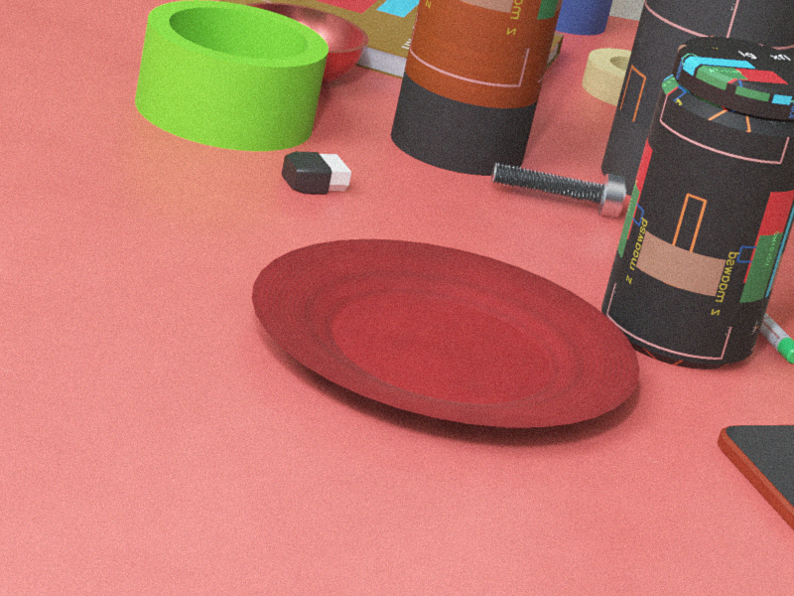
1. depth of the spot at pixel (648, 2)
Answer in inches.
about 44.6 in
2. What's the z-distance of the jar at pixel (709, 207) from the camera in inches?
about 36.6 in
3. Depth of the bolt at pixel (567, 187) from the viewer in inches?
about 43.7 in
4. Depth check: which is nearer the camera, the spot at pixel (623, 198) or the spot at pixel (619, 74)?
the spot at pixel (623, 198)
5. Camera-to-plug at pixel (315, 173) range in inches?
about 41.6 in
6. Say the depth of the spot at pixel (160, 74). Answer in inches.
about 43.1 in
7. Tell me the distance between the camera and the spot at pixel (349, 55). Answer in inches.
about 46.7 in
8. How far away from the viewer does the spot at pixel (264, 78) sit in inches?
about 42.6 in
